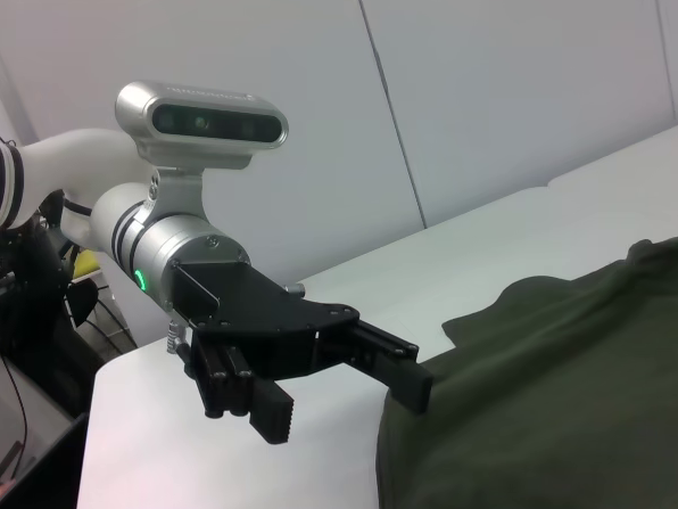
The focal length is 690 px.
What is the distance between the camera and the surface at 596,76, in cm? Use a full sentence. The camera sees the surface at 596,76 at a depth of 92.8 centimeters.
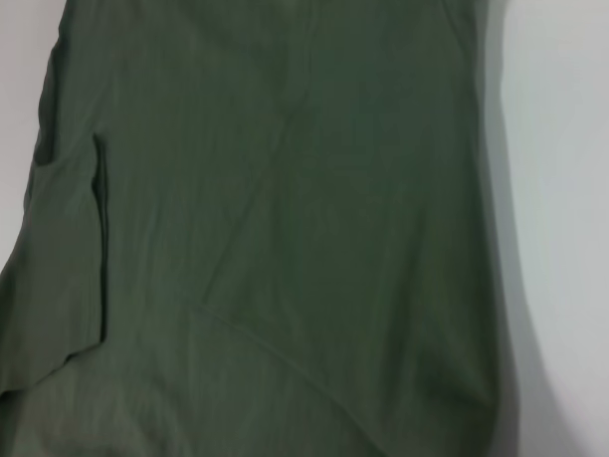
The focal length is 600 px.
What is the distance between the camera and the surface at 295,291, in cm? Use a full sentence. The camera sees the surface at 295,291 at a depth of 29.1 centimeters.
